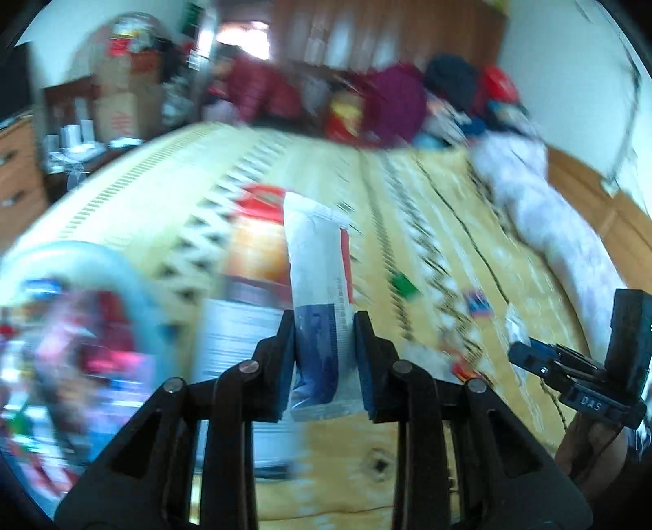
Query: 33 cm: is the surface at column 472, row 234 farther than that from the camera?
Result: yes
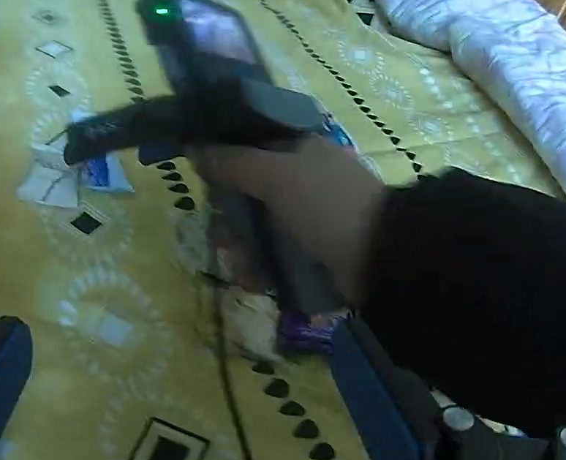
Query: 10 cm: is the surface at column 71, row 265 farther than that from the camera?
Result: yes
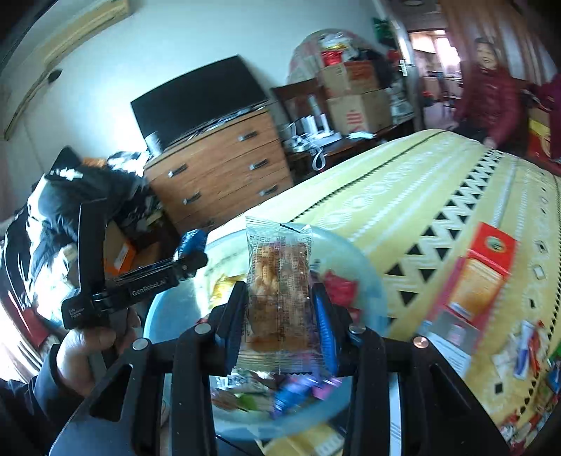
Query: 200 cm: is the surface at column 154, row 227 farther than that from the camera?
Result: no
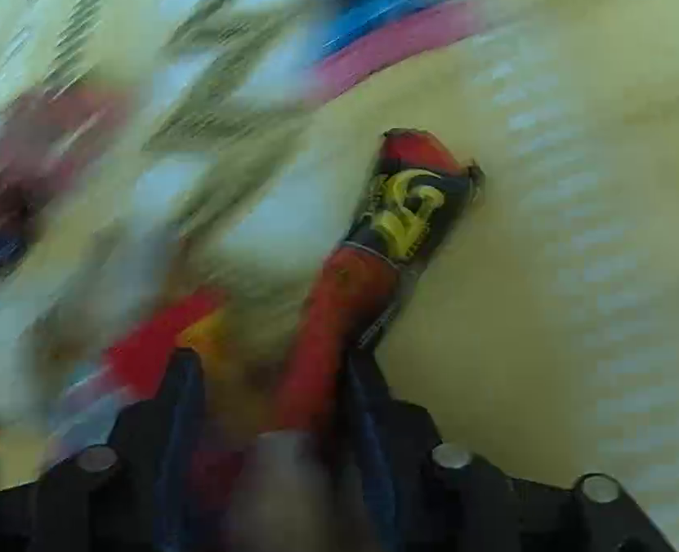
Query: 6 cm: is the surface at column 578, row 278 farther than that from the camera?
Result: yes
